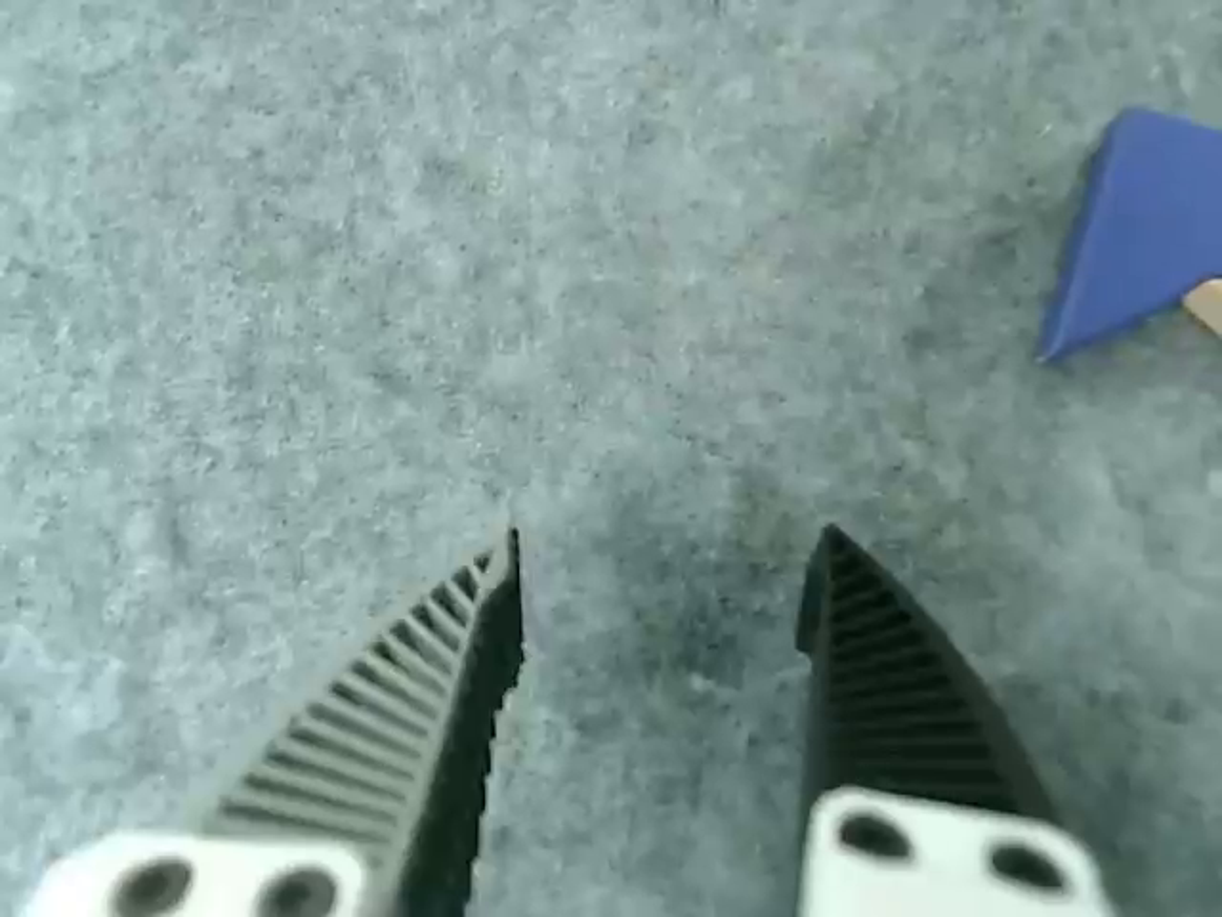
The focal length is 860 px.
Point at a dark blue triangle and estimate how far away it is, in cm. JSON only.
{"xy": [1142, 243], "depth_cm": 14.6}
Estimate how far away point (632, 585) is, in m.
0.152
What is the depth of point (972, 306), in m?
0.155
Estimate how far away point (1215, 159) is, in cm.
14.6
